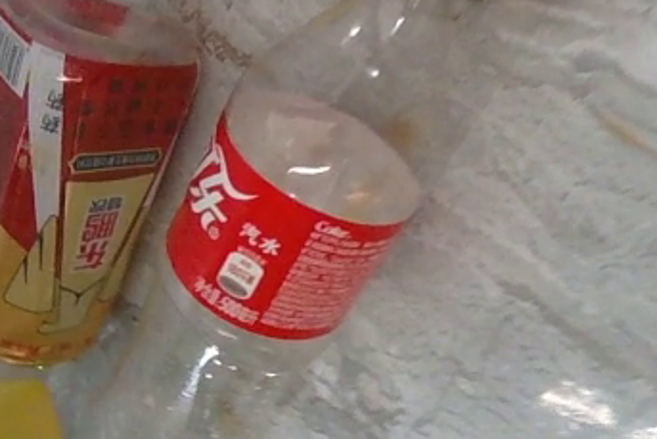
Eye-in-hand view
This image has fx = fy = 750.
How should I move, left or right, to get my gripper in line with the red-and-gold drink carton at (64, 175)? Left
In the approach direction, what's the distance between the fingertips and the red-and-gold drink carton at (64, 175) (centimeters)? Approximately 15.9 centimeters
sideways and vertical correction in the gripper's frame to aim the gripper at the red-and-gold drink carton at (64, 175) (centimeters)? Left 12.4 centimeters, down 5.3 centimeters
